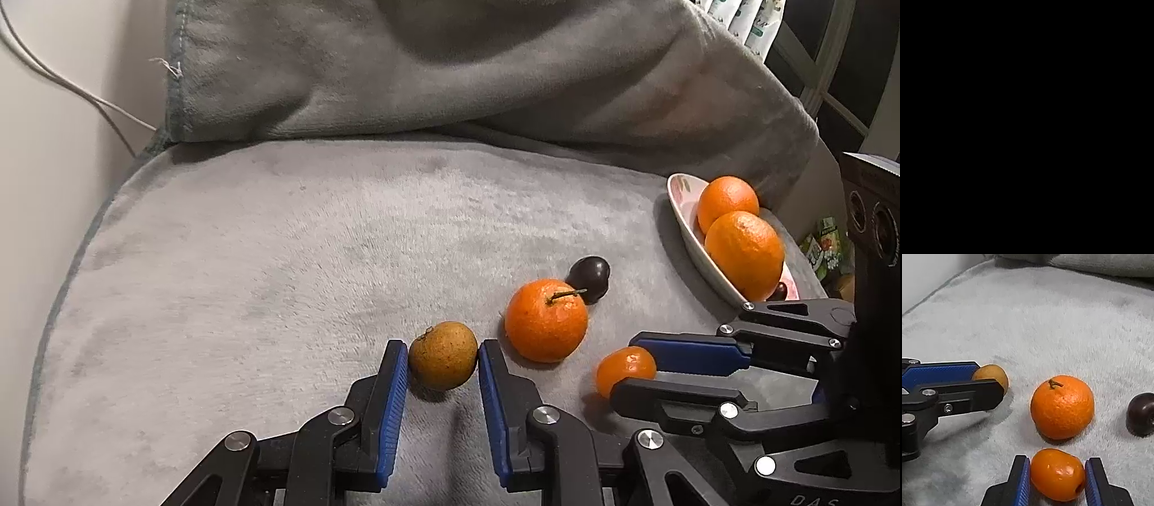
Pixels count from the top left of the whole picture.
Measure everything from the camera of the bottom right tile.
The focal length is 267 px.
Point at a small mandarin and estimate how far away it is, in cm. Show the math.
Position in the image: (1057, 475)
Edges: (1047, 498), (1066, 452)
Span in pixels = √((1066 − 1047)² + (498 − 452)²) = 50 px
Physical span ≈ 2.5 cm
Distance = focal length × physical span ÷ span in pixels = 267 × 2.5 ÷ 50 = 13.3 cm
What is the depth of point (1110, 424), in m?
0.16
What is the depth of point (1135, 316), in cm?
21.3
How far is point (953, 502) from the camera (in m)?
0.14
